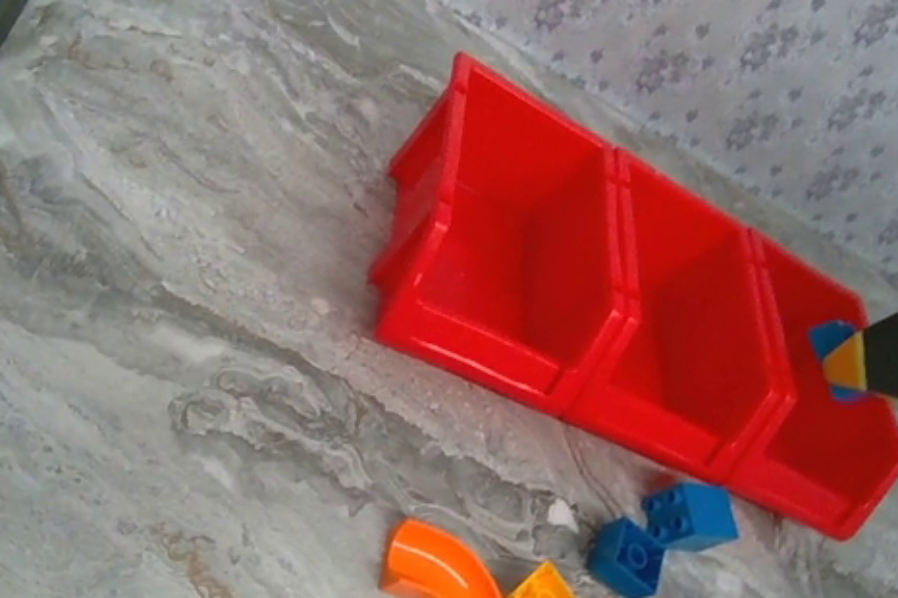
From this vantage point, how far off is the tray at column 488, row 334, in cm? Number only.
39.5
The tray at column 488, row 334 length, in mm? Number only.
379
